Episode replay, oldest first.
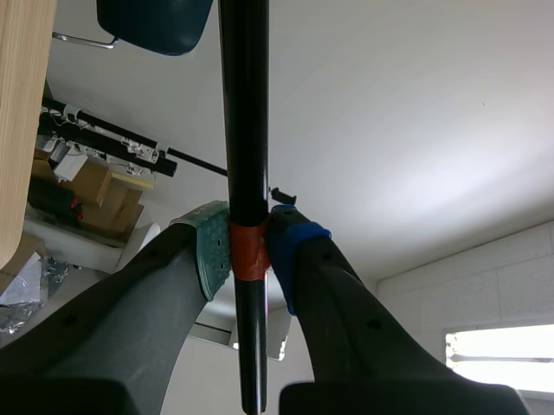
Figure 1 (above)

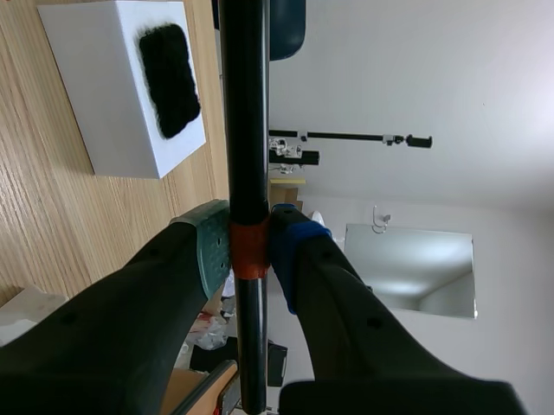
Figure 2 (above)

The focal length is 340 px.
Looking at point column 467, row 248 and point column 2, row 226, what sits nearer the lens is point column 2, row 226.
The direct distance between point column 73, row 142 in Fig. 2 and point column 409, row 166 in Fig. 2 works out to 2.22 metres.
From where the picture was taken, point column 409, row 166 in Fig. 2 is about 2.27 metres away.
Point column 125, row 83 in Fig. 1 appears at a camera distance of 1.51 metres.
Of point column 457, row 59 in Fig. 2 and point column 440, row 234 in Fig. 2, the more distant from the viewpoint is point column 440, row 234 in Fig. 2.
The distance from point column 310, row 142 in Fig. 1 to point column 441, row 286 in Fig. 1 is 1.36 metres.
